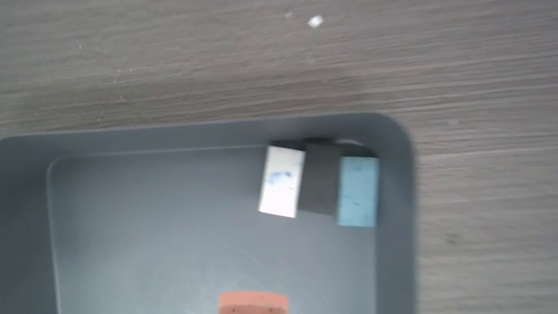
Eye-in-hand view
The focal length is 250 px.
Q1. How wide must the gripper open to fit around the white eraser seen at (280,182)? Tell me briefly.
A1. The white eraser seen at (280,182): about 0.026 meters.

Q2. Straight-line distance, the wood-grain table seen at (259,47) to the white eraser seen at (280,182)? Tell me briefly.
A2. roughly 0.095 meters

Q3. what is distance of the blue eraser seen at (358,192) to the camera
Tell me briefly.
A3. Maybe 0.171 meters.

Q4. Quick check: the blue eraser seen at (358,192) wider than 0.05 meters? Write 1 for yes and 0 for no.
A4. 0

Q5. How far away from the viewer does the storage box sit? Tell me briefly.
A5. Close to 0.180 meters.

